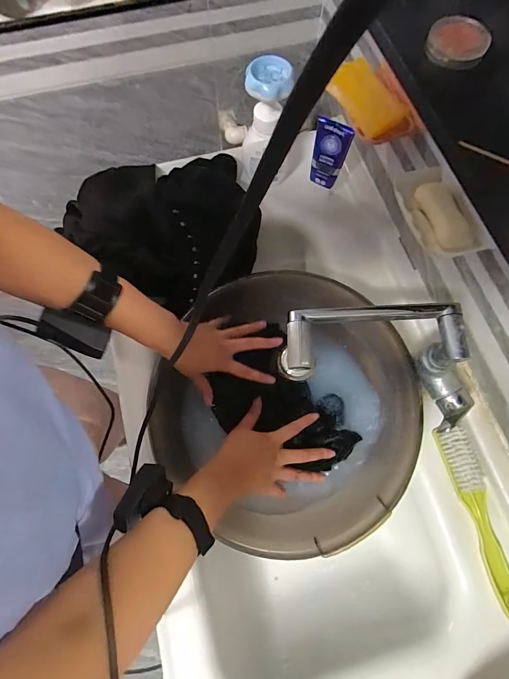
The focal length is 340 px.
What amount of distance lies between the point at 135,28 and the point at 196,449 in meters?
0.726

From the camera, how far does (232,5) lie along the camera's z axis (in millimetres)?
614

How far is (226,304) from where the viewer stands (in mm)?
552

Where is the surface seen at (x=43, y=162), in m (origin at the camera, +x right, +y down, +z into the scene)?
(-0.462, -0.388, 0.753)

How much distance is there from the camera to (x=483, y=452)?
1.583ft

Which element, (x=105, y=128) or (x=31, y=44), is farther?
(x=105, y=128)

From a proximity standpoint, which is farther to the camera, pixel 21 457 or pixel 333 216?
pixel 333 216

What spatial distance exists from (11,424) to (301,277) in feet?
1.286

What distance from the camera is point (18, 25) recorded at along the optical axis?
1.764ft

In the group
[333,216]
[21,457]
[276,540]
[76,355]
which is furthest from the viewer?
[333,216]

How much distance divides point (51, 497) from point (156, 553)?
108 millimetres

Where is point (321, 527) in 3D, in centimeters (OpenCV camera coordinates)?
(8.3, 23.4, 42.9)

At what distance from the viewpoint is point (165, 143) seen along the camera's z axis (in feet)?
2.596

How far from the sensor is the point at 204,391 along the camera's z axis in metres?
0.520

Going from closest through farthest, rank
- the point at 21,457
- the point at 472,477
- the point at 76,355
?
the point at 21,457, the point at 472,477, the point at 76,355

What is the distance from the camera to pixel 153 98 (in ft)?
2.310

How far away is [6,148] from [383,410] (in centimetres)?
88.6

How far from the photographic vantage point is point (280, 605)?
517mm

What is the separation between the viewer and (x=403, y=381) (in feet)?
1.461

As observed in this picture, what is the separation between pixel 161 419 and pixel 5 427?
1.129 feet

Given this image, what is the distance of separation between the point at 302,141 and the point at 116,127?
398 mm

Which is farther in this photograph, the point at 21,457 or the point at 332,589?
the point at 332,589

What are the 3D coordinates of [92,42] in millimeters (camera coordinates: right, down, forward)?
(-279, -510, 591)
